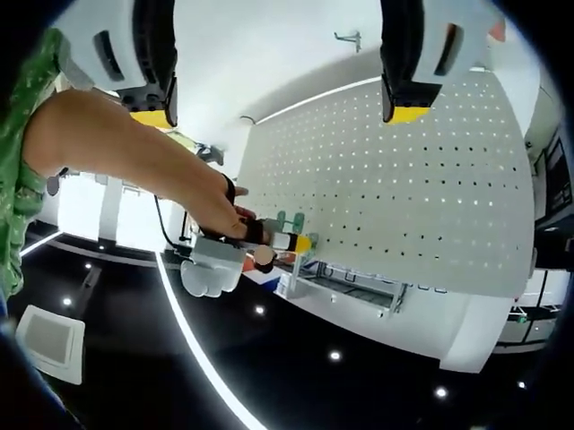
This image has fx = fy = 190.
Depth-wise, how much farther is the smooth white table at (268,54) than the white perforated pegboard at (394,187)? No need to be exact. ~40 millimetres
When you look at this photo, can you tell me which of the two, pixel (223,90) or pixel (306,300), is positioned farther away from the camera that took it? pixel (306,300)
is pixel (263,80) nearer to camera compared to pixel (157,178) no
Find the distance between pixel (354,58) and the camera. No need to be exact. ~251 millimetres
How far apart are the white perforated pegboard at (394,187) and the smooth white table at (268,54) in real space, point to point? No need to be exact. ~342 millimetres
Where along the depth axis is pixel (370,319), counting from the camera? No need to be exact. ~2247 millimetres
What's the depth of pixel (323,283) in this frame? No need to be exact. ~2556 millimetres
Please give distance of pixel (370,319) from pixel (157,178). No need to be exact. ~3020 millimetres
